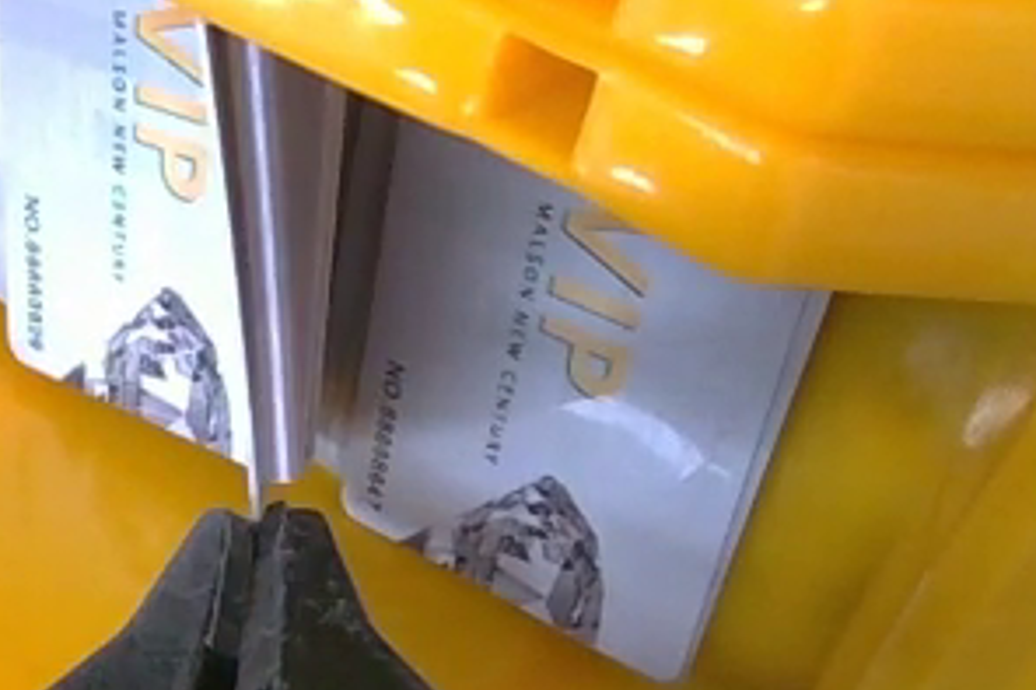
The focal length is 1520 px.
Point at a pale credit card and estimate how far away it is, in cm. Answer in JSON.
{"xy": [586, 366], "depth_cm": 18.3}
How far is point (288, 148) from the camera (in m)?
0.161
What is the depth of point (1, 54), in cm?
21.3
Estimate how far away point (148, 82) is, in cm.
19.8
